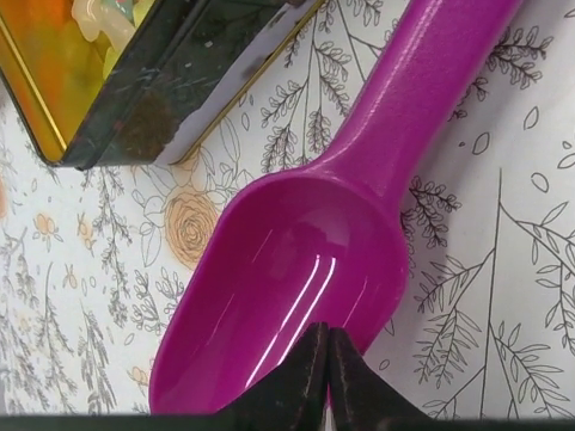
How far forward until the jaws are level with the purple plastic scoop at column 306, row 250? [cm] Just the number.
2.0
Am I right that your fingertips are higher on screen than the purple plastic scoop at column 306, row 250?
no
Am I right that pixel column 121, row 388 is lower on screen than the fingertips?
yes
